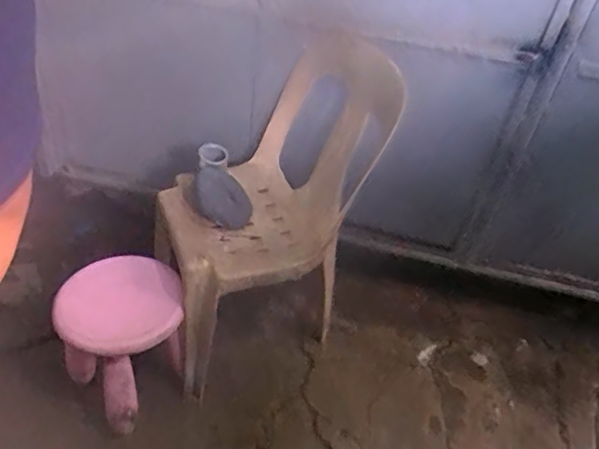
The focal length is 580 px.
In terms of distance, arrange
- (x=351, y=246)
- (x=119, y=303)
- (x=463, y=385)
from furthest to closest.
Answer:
(x=351, y=246)
(x=463, y=385)
(x=119, y=303)

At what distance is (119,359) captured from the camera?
1180 mm

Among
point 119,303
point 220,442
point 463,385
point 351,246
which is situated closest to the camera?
point 119,303

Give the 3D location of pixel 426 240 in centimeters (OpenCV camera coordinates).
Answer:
(35.2, 4.4, 162.6)

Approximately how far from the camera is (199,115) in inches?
57.92

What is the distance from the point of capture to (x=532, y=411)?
154.5 cm

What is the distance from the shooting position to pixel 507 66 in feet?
3.94

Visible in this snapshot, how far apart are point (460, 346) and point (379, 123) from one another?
76.1cm

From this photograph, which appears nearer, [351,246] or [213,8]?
[213,8]

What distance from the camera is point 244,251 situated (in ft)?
4.09

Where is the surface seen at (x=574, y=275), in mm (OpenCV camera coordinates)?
(792, 147, 1703)

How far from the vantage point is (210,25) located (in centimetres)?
132.6

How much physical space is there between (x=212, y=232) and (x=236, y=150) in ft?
0.96

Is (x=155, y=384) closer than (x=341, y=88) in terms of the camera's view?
No

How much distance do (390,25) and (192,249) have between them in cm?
66.1

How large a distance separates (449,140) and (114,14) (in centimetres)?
87.8

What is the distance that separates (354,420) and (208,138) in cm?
81.7

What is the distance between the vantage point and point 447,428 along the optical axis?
58.22 inches

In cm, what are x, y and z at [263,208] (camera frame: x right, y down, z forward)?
(-9.1, -3.9, 144.0)

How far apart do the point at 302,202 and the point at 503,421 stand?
0.76 metres

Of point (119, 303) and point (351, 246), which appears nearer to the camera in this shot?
point (119, 303)

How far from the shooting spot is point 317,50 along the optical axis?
1311 mm

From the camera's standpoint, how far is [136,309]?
1.24 m
